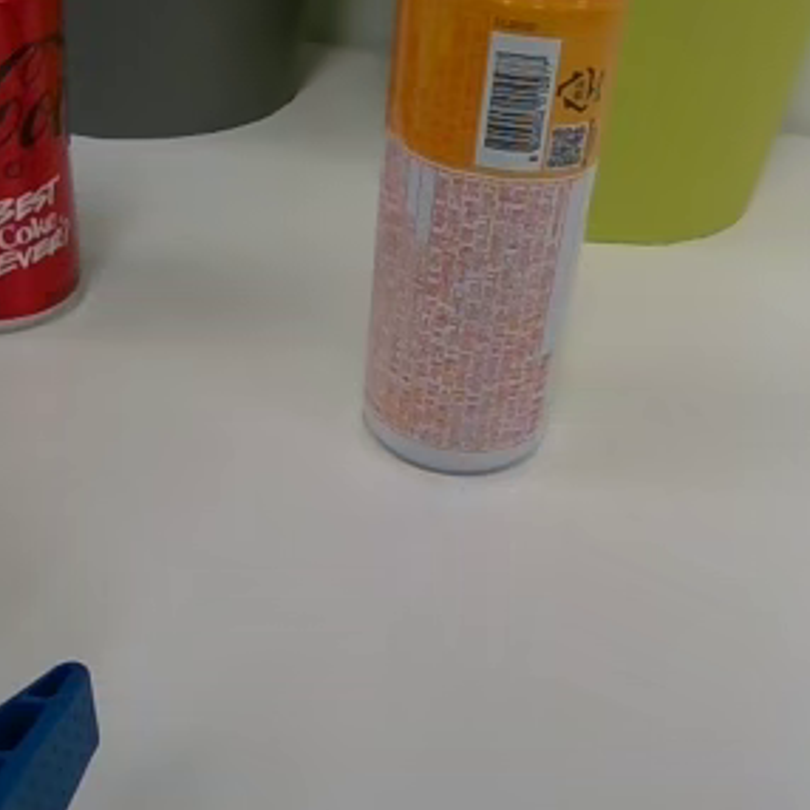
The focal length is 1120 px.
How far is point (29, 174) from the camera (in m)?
0.30
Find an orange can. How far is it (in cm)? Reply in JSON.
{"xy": [502, 66], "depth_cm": 23.5}
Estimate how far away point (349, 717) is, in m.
0.23
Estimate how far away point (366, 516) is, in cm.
28.1
